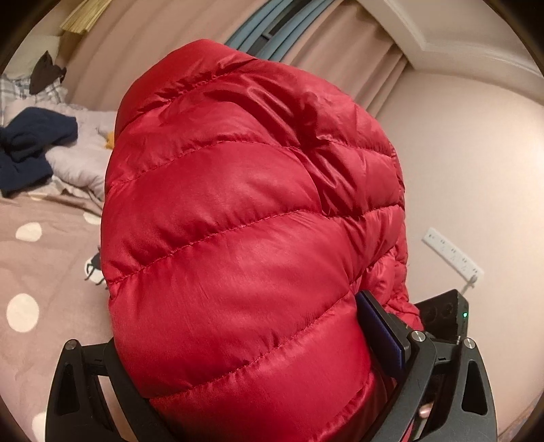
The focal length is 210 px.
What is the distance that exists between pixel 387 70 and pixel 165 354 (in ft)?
6.88

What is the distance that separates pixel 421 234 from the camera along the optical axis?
85.7 cm

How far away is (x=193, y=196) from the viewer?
6.2cm

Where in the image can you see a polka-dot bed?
[37, 272]

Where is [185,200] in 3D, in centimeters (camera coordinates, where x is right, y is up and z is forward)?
(-2.7, 1.0, 6.1)

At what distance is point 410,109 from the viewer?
1.05 meters

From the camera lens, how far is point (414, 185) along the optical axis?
95.3cm

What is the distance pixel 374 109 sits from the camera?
4.338 feet

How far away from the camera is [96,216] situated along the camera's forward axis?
0.37 m

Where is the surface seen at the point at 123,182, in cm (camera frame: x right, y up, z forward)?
(-6.1, 2.1, 6.9)

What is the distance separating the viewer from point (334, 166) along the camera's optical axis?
0.08 meters

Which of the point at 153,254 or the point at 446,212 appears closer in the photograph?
the point at 153,254

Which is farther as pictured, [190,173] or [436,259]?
[436,259]

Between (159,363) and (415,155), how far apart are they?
138.9 cm

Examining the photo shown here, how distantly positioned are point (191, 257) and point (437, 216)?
3.728 feet

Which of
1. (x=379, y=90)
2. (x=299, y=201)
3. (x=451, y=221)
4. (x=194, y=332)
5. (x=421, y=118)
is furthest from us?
(x=379, y=90)

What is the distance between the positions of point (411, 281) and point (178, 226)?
1.07 m

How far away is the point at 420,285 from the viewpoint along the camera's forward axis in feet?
2.57
